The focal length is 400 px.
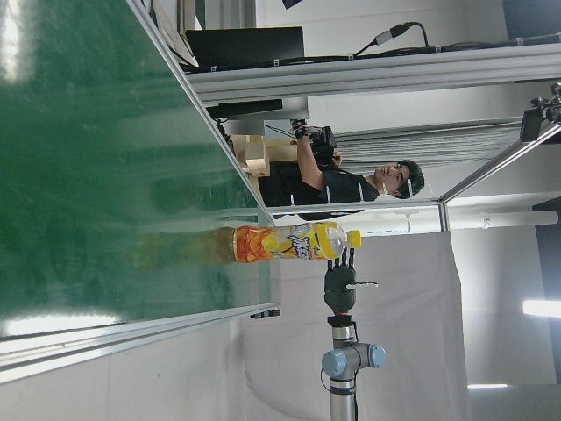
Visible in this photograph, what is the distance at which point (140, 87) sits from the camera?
0.333m

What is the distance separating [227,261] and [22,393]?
32.4cm

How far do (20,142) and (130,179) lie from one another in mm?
115

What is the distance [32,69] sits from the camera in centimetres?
20.2

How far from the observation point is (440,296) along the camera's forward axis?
1749mm

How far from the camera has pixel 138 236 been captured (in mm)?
314

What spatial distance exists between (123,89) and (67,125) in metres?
0.085

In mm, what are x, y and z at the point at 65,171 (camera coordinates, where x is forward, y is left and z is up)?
(221, 119, 21)

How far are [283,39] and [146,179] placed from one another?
115.0 centimetres

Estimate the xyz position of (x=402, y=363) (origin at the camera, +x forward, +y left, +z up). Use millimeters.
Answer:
(1710, -512, -648)

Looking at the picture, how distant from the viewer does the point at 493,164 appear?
1312 millimetres

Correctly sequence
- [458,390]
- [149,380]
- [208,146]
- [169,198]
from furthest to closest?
[458,390] → [149,380] → [208,146] → [169,198]

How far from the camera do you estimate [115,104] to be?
286 millimetres

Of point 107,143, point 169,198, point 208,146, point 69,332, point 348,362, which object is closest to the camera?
point 69,332

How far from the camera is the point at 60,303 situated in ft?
0.689

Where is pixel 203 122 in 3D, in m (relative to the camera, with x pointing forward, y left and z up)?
(0.586, 0.113, 0.128)

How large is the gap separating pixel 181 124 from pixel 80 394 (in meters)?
0.426

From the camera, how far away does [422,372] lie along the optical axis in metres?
1.694

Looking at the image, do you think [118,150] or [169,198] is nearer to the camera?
[118,150]

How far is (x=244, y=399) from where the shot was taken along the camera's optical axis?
5.847ft

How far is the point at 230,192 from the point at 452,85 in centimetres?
45.4

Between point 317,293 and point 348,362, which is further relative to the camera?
point 317,293

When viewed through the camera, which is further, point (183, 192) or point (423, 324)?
point (423, 324)
